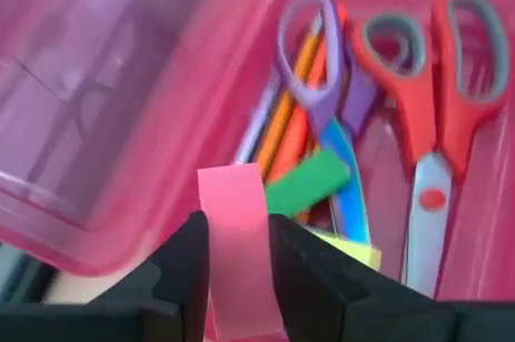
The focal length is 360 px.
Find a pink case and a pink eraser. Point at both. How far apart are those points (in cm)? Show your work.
Pink case: pixel (79, 97), depth ≈ 25.4 cm
Pink eraser: pixel (233, 202), depth ≈ 10.3 cm
Gap in the image plane ≈ 11.5 cm
Depth gap = 25.4 − 10.3 = 15.1 cm
Distance = √(gap in the image plane² + depth gap²) = √(11.5² + 15.1²) = 19.0 cm
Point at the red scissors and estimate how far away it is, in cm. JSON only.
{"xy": [435, 150], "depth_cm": 16.8}
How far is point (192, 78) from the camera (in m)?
0.229
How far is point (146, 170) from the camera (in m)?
0.213
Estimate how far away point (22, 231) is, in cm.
16.9
